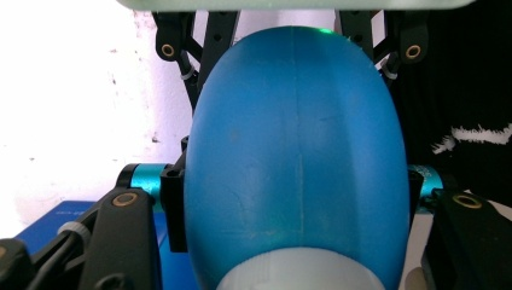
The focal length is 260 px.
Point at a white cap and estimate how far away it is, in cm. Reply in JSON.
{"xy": [292, 268], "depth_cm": 5.5}
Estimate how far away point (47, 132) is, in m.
0.30
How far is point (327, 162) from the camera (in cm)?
6.5
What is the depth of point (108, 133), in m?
0.30
